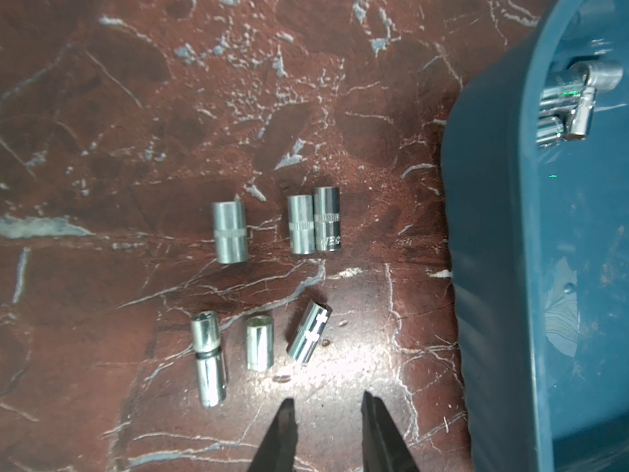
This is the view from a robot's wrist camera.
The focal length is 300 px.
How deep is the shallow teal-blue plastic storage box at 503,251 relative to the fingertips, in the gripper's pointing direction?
21 mm
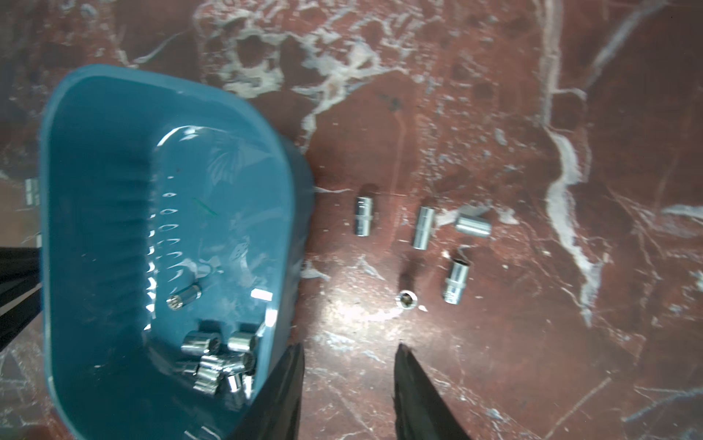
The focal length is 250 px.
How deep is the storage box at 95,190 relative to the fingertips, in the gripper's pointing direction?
101 mm
